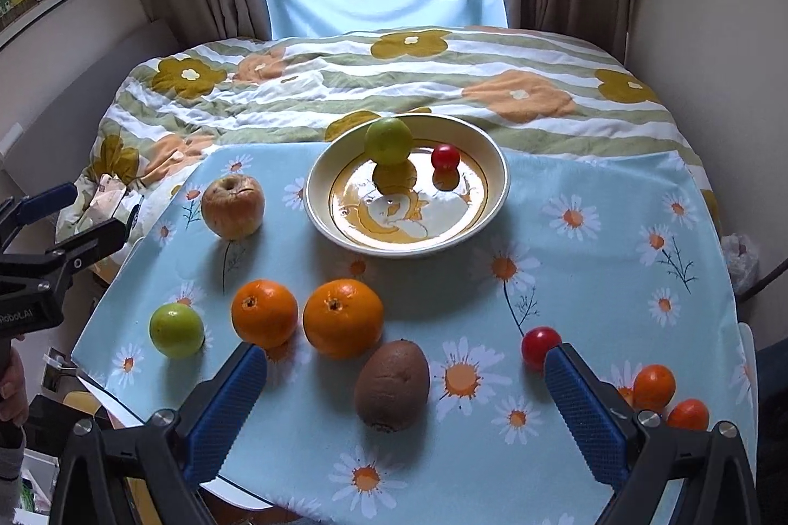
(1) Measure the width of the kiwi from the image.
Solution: 48 mm.
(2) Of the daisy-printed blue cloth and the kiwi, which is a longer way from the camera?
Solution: The daisy-printed blue cloth.
